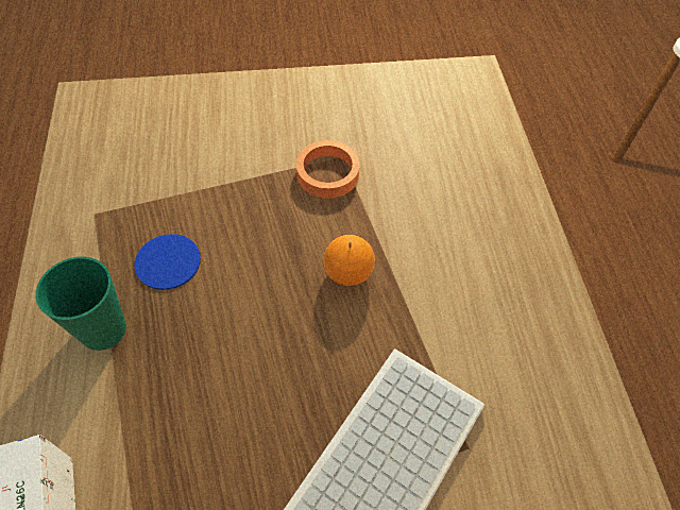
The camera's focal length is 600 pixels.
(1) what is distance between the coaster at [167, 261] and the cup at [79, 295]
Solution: 13 cm.
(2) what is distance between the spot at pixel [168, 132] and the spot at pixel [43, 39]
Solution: 167 cm.
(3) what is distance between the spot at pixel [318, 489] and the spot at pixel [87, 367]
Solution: 33 cm.
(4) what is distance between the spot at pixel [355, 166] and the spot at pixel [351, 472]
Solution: 45 cm.
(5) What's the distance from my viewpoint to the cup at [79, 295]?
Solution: 77 cm.
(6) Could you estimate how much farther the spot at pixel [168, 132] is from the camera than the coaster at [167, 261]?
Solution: 14 cm.
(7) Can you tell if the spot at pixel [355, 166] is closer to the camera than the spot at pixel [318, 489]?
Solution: No.
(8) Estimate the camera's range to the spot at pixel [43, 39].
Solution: 230 cm.
